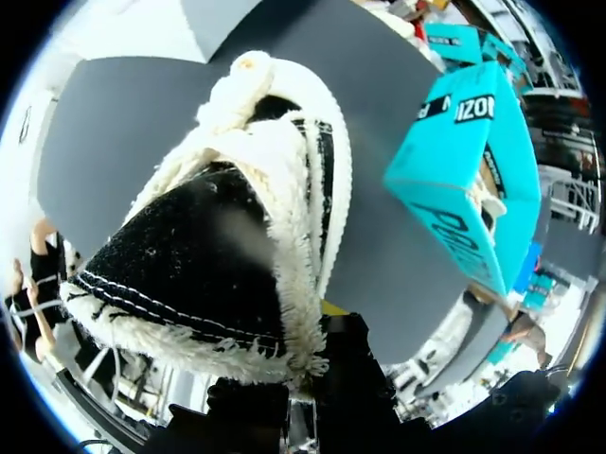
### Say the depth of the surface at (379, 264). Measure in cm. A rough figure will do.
32 cm.

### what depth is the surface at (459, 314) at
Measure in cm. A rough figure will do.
157 cm.

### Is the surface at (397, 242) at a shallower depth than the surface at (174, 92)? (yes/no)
No.

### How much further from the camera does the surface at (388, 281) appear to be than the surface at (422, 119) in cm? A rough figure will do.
9 cm.

